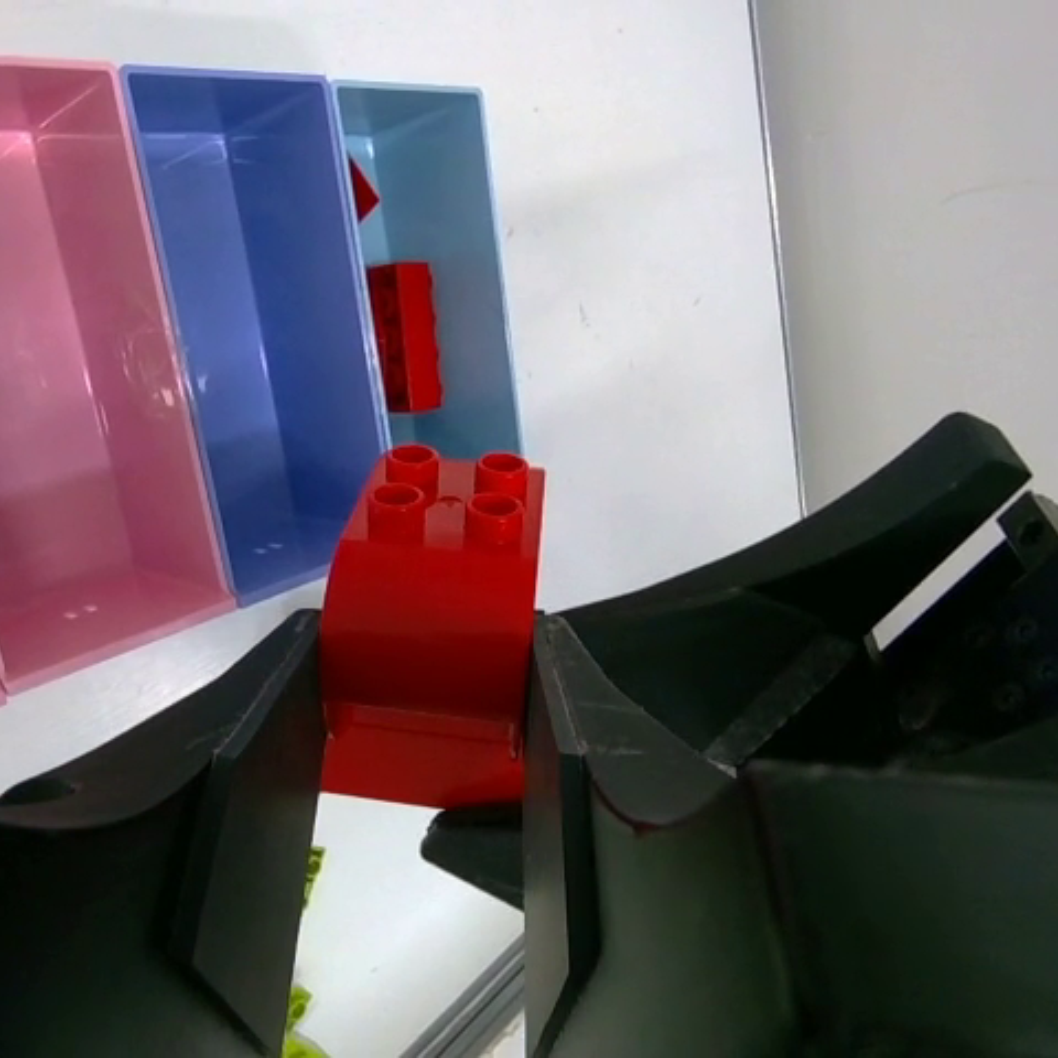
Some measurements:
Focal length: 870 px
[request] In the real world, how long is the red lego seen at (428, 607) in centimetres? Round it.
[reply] Estimated 6 centimetres.
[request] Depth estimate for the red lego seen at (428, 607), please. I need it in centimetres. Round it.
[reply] About 13 centimetres.
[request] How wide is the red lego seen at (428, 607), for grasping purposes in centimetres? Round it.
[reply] Approximately 3 centimetres.
